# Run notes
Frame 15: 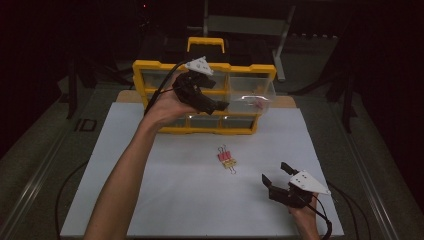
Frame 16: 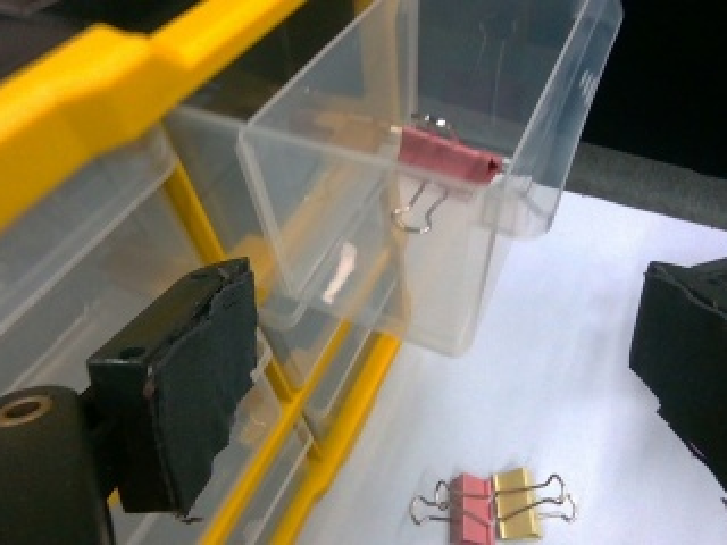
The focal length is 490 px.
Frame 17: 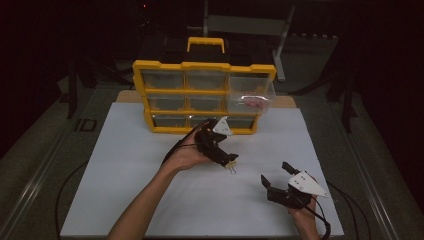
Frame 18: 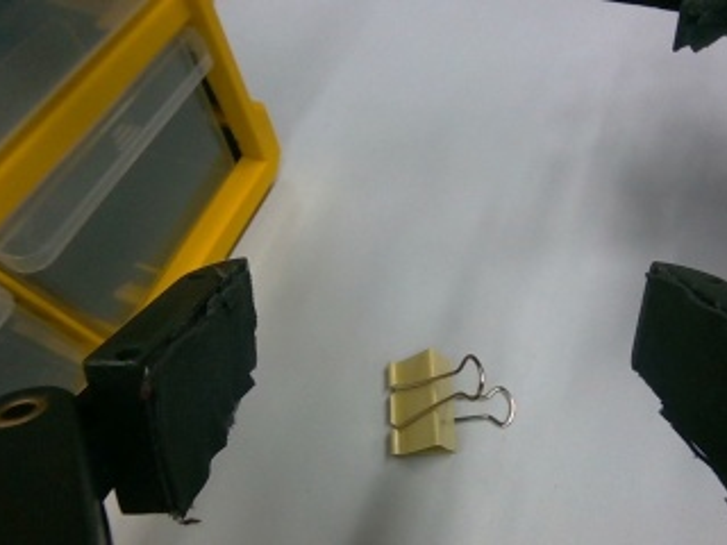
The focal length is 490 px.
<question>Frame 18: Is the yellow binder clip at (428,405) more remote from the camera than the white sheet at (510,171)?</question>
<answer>no</answer>
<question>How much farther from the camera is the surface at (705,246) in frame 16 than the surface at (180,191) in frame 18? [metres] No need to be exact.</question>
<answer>0.21</answer>
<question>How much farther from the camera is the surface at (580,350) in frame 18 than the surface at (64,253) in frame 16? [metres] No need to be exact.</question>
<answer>0.11</answer>
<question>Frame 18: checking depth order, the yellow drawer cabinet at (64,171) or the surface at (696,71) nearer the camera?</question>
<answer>yellow drawer cabinet at (64,171)</answer>
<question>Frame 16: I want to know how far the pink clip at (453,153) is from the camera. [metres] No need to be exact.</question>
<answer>0.21</answer>
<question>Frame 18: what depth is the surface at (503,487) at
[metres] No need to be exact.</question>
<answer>0.20</answer>
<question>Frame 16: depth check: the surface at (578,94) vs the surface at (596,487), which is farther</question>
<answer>surface at (596,487)</answer>
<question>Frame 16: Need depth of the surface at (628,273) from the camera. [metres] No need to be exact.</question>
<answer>0.44</answer>
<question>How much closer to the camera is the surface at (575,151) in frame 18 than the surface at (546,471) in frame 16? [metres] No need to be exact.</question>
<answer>0.06</answer>
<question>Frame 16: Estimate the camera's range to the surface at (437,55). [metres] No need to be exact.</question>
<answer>0.21</answer>
